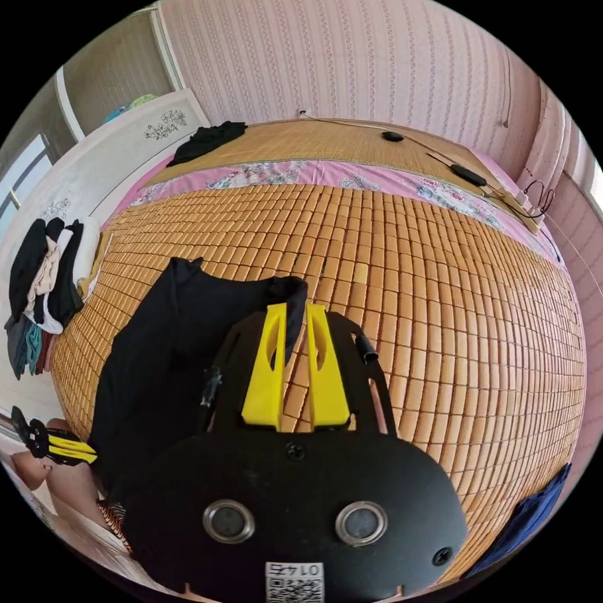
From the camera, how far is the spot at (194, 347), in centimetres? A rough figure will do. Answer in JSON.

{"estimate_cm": 23}

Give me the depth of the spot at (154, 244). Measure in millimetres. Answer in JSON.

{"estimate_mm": 368}

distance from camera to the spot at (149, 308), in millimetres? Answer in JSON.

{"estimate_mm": 247}

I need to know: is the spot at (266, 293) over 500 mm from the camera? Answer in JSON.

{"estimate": false}

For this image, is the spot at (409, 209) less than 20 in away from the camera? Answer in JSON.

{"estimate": true}

